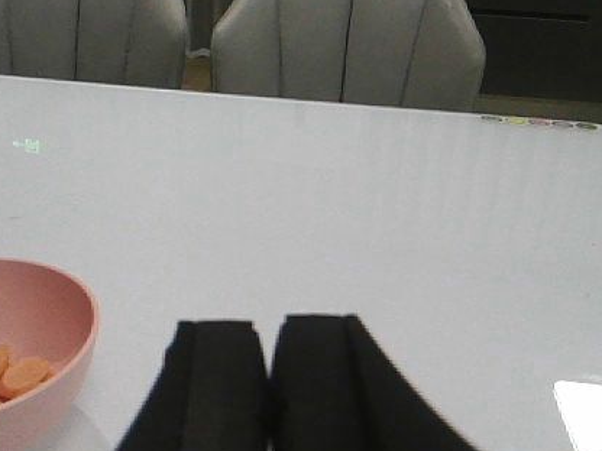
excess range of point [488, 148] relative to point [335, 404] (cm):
69
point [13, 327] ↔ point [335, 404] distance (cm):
34
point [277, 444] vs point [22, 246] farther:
point [22, 246]
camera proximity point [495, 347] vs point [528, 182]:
point [495, 347]
